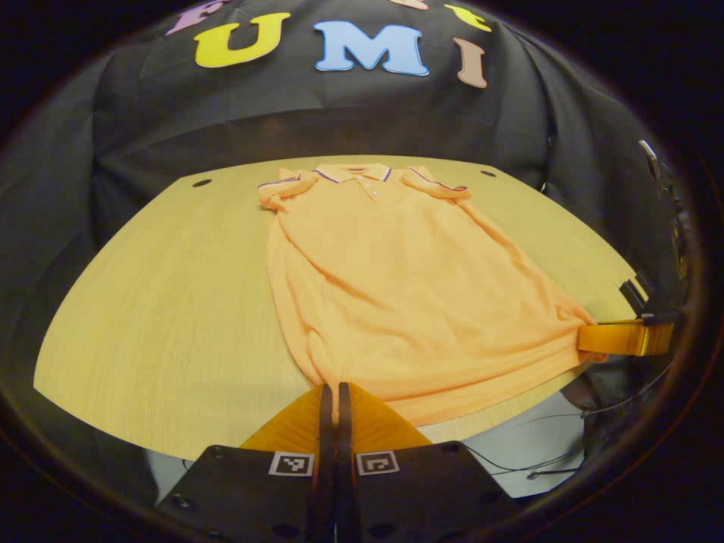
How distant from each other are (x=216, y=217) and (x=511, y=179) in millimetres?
898

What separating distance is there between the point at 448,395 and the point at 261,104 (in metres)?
0.88

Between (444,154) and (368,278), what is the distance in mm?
786

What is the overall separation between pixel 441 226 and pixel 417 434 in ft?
1.02

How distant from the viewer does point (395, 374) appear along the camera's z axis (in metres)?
0.16

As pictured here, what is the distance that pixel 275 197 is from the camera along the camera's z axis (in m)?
0.36

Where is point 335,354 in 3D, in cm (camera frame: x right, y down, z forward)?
(-1.9, 7.1, 17.2)

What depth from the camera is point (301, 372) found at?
0.16 m

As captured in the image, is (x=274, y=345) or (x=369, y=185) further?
(x=369, y=185)

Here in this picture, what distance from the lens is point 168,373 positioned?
13.9 cm

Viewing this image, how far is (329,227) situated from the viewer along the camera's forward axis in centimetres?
32.3

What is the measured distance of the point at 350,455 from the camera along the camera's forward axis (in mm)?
66

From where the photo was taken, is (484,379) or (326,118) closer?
(484,379)

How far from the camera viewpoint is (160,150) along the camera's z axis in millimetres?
523

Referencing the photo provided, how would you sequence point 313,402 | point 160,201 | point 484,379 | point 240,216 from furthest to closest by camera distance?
1. point 160,201
2. point 240,216
3. point 484,379
4. point 313,402

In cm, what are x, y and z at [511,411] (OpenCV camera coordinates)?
(12.5, 12.3, 13.6)

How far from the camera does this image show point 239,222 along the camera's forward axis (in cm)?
34.0

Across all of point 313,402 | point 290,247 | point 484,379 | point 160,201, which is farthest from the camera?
point 160,201

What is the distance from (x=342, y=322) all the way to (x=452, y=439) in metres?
0.14

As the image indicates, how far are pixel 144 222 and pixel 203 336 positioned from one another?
0.40m

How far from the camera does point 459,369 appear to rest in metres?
0.17

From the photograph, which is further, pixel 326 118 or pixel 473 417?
pixel 326 118

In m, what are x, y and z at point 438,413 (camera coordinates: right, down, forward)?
(0.059, 0.114, 0.141)
